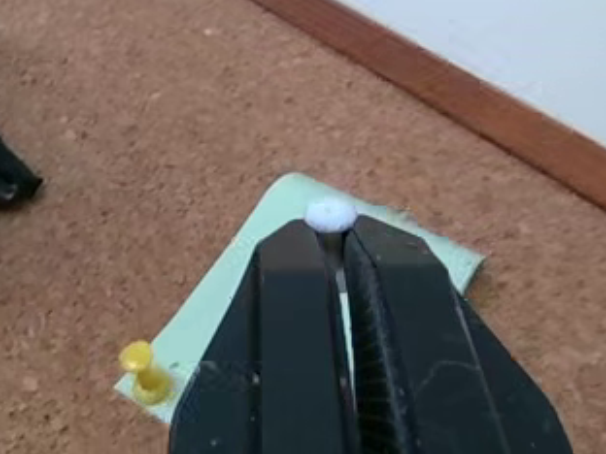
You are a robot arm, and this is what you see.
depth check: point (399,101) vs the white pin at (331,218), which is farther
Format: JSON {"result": "point (399,101)"}
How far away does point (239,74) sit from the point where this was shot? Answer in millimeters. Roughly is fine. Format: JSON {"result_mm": 220}
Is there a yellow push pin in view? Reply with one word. Yes
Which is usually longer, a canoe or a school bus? A school bus
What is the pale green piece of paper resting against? The pale green paper is on a brown cork surface.
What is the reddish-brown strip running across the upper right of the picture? It is a wooden edge or frame bordering the board.
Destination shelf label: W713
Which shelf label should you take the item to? You should take it to the shelf labelled W713.
